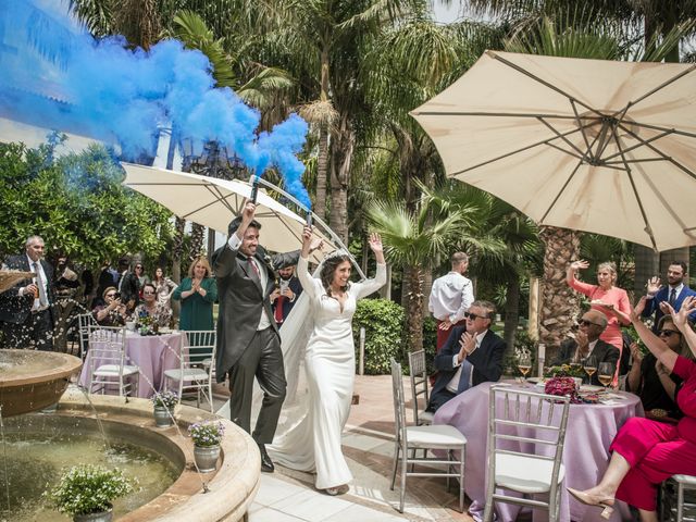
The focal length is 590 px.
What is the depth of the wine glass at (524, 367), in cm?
481.6
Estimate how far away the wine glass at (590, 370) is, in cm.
521.9
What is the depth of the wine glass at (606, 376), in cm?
474.2
